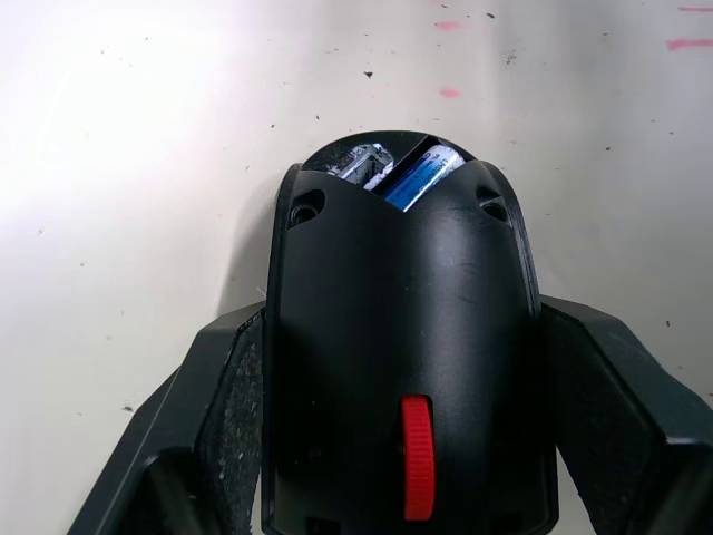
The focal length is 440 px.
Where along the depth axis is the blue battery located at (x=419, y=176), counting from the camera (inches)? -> The depth is 4.0in.
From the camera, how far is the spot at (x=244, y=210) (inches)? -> 4.8in or so.
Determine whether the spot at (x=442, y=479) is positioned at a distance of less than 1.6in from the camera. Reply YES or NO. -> NO.
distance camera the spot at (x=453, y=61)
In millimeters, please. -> Somewhere near 149mm.
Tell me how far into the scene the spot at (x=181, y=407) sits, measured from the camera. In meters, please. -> It's roughly 0.059m from the lens.
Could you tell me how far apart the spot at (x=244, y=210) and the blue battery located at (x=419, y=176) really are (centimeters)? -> 5.1cm
